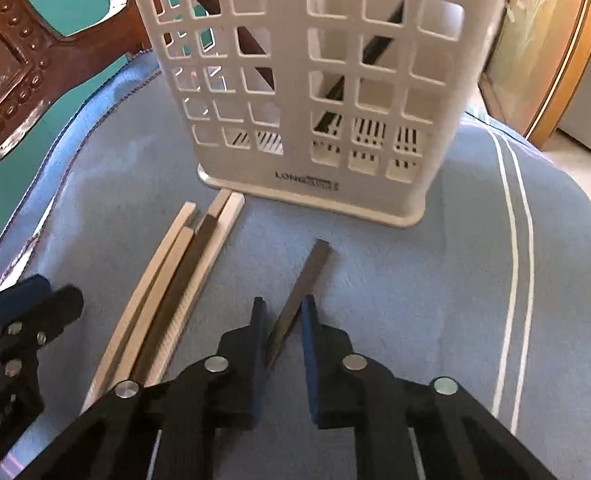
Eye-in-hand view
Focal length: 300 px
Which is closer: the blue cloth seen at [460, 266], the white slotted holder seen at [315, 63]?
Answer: The white slotted holder is closer to the camera.
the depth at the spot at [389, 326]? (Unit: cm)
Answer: It's 12.0 cm away.
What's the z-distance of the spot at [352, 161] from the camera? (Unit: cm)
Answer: It's roughly 12.2 cm from the lens.
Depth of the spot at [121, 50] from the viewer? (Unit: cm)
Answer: Around 15.8 cm.
